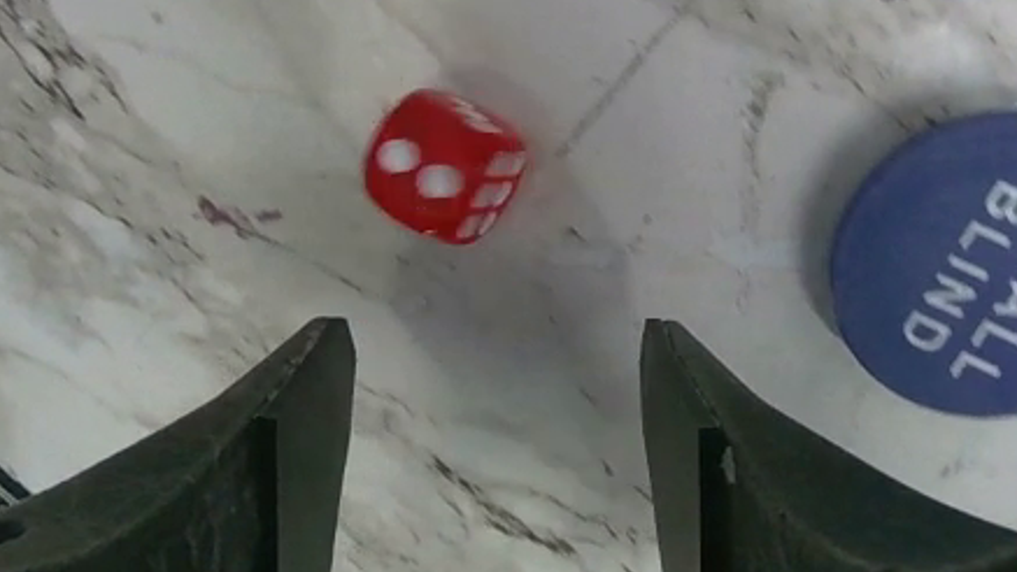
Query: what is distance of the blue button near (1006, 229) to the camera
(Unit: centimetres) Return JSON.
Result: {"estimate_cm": 14.2}
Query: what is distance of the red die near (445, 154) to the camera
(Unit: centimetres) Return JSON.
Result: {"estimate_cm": 14.5}
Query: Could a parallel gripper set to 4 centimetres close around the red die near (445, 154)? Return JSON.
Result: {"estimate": true}
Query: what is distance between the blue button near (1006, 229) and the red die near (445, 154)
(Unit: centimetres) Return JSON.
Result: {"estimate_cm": 8.0}
